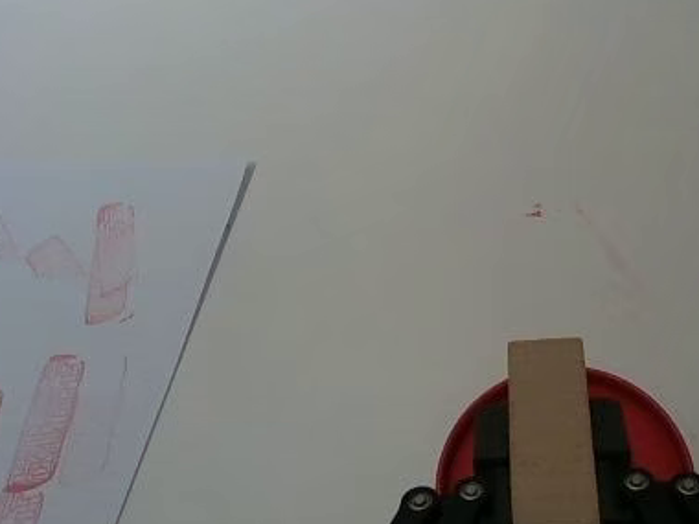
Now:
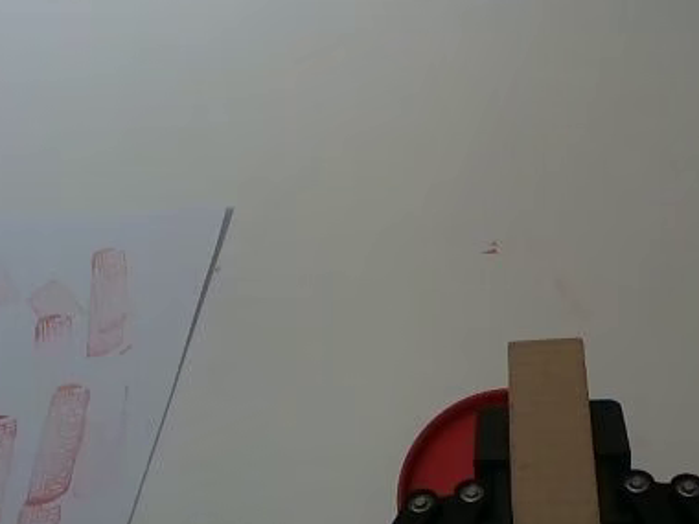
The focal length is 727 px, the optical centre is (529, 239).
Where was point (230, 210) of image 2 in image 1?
[252, 165]
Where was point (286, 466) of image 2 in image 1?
[300, 455]
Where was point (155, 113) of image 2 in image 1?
[168, 60]
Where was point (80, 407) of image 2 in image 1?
[72, 380]
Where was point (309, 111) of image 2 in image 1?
[336, 60]
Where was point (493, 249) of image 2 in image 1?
[540, 215]
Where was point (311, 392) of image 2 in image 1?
[331, 372]
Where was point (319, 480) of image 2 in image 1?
[337, 474]
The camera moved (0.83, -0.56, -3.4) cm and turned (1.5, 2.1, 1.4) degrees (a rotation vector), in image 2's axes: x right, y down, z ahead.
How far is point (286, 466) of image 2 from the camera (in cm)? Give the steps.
Match in image 1: (300, 455)
Lens distortion: small
Without the rotation = (300, 455) rotated by (-1.5, -2.1, -1.4) degrees = (274, 485)
Shift in y = 485 - 466 = 19 px
Pixels from centre = 485 - 239 = 246 px
Depth = (focal length · move down - pixels from centre · move ahead) / shift = (727 · (-0.56) - 246 · (-3.4)) / 19 = (-407.12 - (-836.4)) / 19 = 429.28 / 19 = 22.6 cm
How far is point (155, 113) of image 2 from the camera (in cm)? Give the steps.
Match in image 1: (168, 60)
Lens distortion: small
Without the rotation = (168, 60) rotated by (-1.5, -2.1, -1.4) degrees = (132, 86)
Shift in y = 86 - 113 = -27 px
Pixels from centre = 86 - 239 = -153 px
Depth = (focal length · move down - pixels from centre · move ahead) / shift = (727 · (-0.56) - (-153) · (-3.4)) / (-27) = (-407.12 - 520.2) / (-27) = -927.32 / (-27) = 34.3 cm
